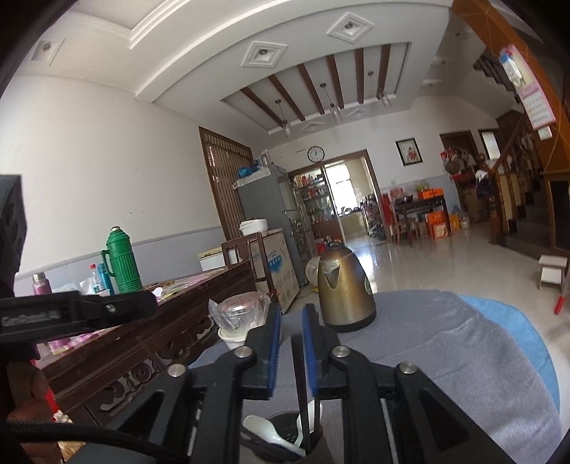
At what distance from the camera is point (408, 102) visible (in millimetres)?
3196

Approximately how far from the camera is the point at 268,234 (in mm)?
2411

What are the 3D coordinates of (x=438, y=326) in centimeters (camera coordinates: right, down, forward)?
(35.4, 17.6, 41.1)

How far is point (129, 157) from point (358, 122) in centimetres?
432.5

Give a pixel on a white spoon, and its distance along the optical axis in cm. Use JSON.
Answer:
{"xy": [267, 433], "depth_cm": 18.2}

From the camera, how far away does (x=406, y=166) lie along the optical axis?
3.89m

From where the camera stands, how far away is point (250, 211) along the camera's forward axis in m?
3.17

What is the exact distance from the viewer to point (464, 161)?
11.098 feet

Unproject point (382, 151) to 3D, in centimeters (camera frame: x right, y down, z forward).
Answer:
(198.4, -211.5, 398.7)

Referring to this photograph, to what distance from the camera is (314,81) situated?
2.45m

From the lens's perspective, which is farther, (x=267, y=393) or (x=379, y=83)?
(x=379, y=83)

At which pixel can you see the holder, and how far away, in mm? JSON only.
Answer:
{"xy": [281, 422], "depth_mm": 206}

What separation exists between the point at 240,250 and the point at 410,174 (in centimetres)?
397.0

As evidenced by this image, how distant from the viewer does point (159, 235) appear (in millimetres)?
1720

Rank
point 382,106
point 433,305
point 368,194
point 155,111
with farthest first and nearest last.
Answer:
point 368,194 → point 382,106 → point 155,111 → point 433,305

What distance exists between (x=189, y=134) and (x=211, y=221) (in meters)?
1.21

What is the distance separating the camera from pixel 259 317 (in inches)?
20.99

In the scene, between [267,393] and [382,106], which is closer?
[267,393]

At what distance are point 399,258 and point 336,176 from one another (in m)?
2.47
